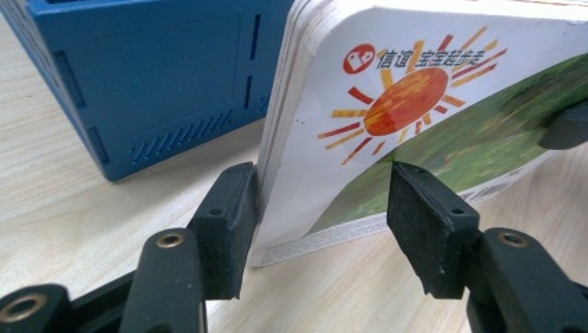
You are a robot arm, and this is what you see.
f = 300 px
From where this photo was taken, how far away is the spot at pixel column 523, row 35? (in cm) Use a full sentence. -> The distance between the lens and the spot at pixel column 523, row 35 is 8cm.
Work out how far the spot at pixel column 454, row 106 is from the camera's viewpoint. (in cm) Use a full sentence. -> The depth of the spot at pixel column 454, row 106 is 9cm.
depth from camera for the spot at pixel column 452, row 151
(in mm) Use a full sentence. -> The spot at pixel column 452, row 151 appears at a camera distance of 120mm.
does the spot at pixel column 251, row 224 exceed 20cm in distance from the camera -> nope
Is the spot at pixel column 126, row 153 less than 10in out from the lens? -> yep
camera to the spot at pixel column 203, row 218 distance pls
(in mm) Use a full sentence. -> The spot at pixel column 203, row 218 appears at a camera distance of 71mm.
